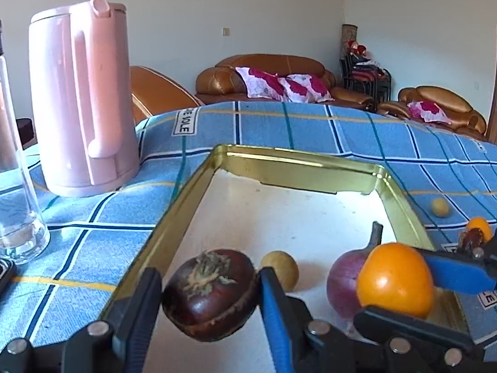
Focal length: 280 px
Please check if the dark mangosteen's width goes beyond 0.02 m.
yes
Tell me the distance between the camera and the dark mangosteen. Answer in a sentence.
Measured from the camera, the dark mangosteen is 0.103 m away.
